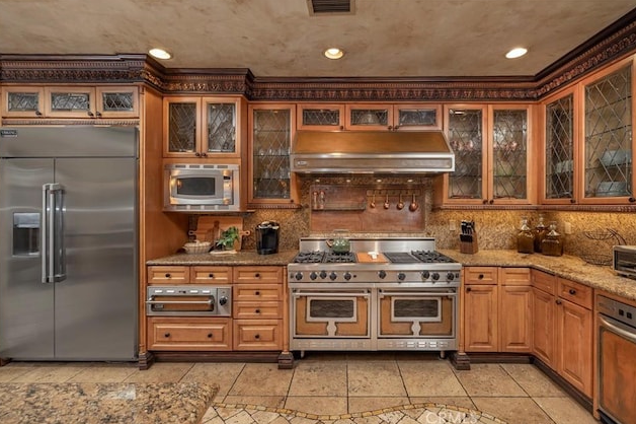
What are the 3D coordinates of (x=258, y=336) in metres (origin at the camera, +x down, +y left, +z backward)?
(1.15, 0.55, -2.74)

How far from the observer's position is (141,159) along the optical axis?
2.67m

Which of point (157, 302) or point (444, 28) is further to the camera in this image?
point (157, 302)

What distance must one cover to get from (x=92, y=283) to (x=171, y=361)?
1.00 meters

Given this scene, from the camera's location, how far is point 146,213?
270 centimetres

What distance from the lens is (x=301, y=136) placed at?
3.06m

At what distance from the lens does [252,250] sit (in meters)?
3.41

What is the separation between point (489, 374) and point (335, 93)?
301cm

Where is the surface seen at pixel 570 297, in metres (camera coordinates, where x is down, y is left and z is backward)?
(0.64, -1.90, -2.24)

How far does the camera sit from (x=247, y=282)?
275 centimetres

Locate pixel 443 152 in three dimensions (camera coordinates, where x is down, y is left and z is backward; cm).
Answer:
(-57, -119, -282)

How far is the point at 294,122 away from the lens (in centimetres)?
317

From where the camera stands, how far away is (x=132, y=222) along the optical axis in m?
2.64

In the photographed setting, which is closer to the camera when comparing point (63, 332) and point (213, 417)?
point (213, 417)

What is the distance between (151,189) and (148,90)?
3.01 ft

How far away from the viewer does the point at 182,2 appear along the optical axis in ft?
6.44

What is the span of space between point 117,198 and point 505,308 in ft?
11.9

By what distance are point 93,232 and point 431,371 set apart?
3230 millimetres

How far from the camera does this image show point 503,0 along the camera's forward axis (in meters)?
1.92

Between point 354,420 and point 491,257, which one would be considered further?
point 491,257

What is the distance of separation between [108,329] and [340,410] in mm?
2127
